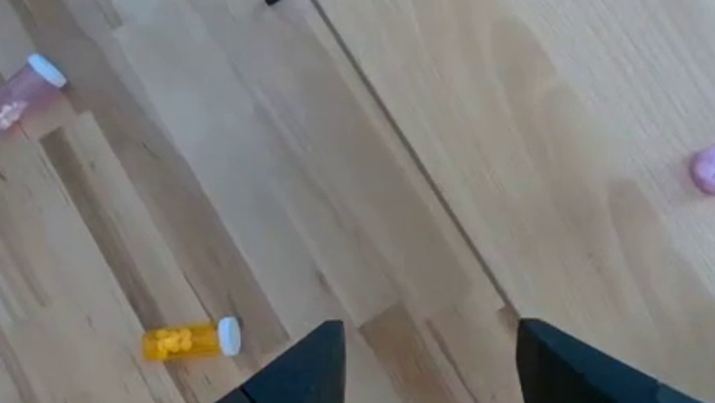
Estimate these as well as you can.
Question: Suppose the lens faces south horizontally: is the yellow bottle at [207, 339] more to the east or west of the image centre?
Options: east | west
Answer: east

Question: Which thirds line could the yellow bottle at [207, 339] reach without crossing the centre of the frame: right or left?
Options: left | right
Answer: left

